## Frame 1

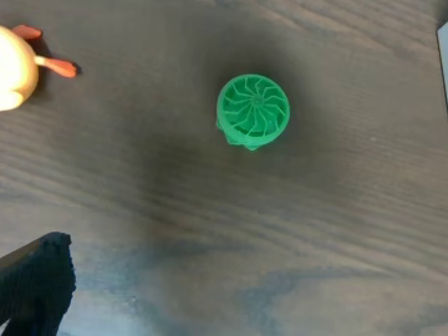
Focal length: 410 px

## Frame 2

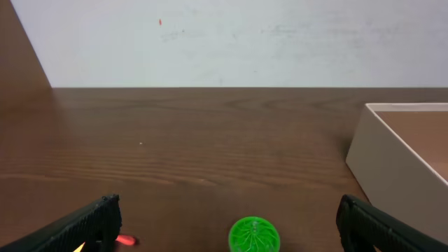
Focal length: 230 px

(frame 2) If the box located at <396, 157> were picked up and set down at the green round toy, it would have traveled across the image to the left.
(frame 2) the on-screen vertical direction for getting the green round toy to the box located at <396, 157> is up
